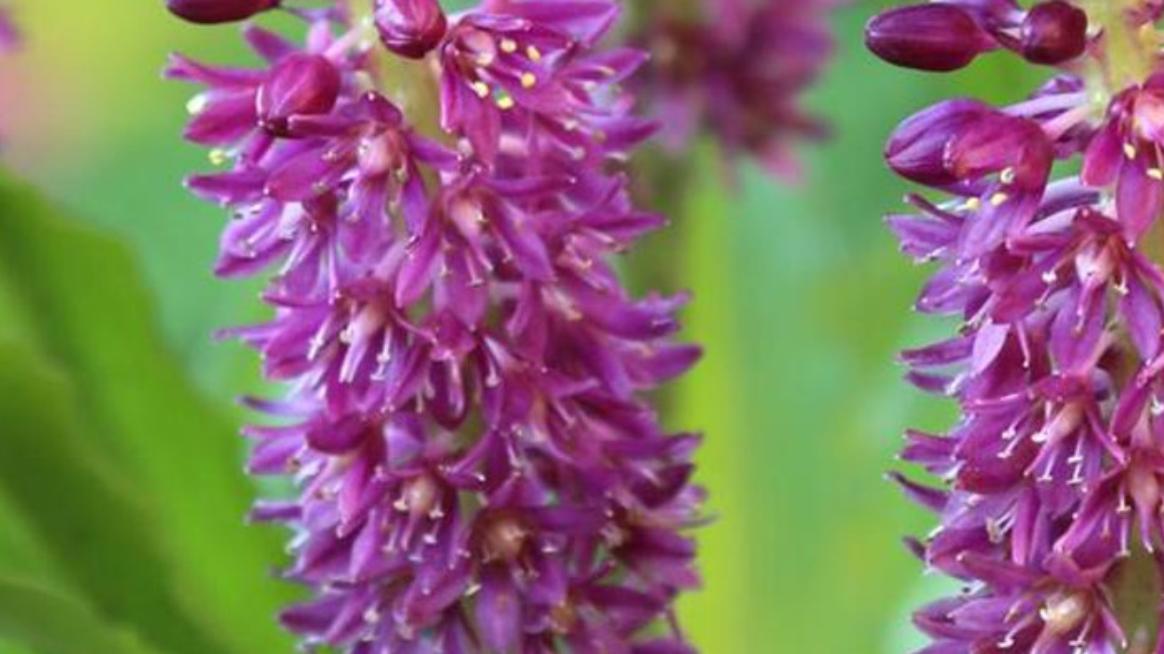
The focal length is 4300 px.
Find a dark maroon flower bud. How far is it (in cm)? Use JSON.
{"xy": [968, 145], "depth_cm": 41.7}
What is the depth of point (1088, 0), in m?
0.421
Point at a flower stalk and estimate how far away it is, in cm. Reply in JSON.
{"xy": [1129, 410], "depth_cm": 41.7}
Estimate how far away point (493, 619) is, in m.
0.449
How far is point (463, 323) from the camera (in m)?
0.434
